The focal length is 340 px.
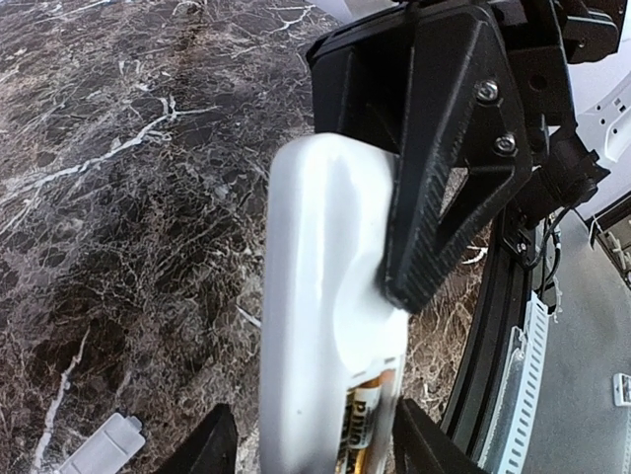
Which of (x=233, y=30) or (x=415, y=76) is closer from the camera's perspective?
(x=415, y=76)

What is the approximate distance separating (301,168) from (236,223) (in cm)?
18.0

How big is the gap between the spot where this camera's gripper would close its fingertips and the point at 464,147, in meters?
0.097

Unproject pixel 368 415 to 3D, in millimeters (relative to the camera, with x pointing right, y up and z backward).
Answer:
(17, -49, -84)

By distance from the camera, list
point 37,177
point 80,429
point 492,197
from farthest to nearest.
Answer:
1. point 37,177
2. point 80,429
3. point 492,197

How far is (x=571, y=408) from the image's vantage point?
289 mm

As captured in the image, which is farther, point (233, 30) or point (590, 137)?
point (233, 30)

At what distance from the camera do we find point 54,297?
6.54 inches

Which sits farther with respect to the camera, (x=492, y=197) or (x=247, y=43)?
(x=247, y=43)

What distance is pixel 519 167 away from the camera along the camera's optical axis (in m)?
0.097

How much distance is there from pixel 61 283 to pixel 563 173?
19.27 inches

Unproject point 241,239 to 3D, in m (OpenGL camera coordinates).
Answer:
(-0.047, -0.001, -0.237)

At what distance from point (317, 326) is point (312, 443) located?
0.101ft

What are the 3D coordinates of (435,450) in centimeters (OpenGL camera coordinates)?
(2.9, -4.7, -6.2)

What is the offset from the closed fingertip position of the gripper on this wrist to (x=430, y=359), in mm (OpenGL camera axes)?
(98, -44, -159)

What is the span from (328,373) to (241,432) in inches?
5.59

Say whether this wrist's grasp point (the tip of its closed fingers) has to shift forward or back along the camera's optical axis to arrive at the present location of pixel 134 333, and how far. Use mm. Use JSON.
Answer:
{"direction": "forward", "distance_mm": 87}

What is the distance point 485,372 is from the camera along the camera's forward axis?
0.267m

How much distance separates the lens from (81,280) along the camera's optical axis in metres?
0.179

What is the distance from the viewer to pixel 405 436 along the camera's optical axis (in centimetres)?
7.6

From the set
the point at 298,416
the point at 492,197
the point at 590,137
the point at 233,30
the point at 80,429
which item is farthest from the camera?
the point at 233,30

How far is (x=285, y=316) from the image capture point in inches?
2.72

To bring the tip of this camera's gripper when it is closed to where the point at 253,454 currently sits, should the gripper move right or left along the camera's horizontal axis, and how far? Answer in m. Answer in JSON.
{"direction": "left", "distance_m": 0.034}

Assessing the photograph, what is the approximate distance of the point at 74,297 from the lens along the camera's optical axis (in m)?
0.172

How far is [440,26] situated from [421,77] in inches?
0.72

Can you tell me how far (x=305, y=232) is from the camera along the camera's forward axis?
0.069 metres

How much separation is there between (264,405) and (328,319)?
0.027 m
